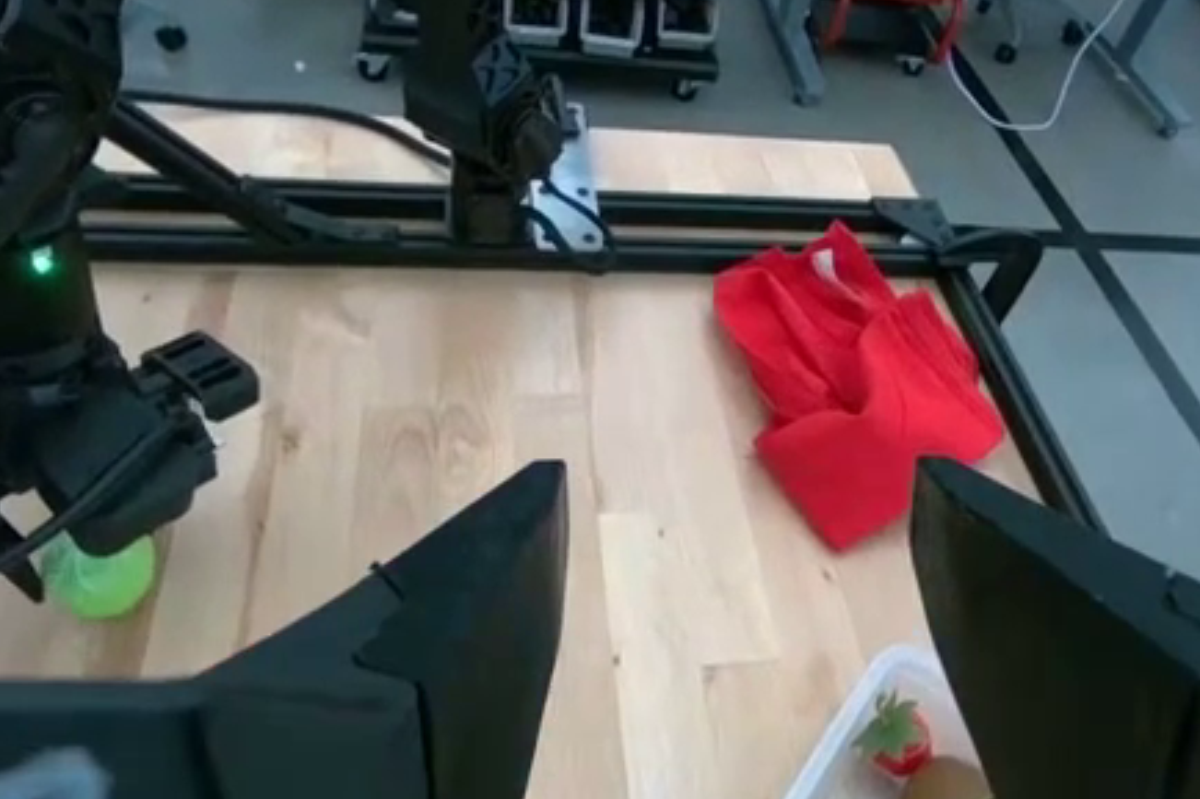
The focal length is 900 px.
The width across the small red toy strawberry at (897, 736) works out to 3 cm.
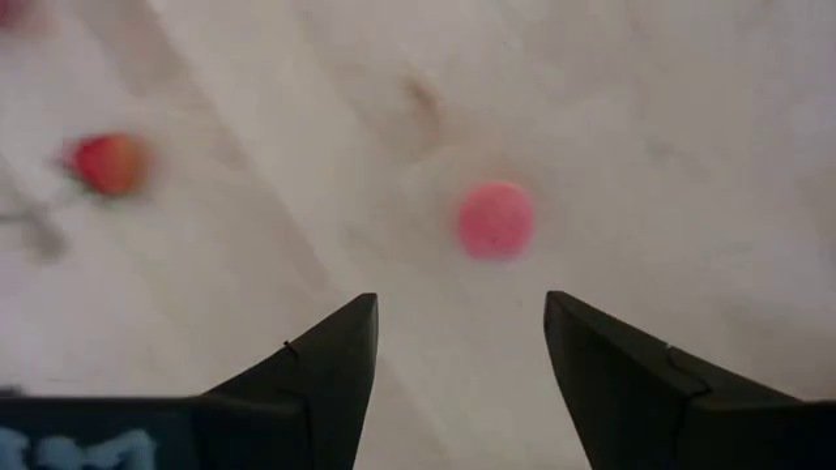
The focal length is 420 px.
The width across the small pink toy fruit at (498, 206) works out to 3 cm.
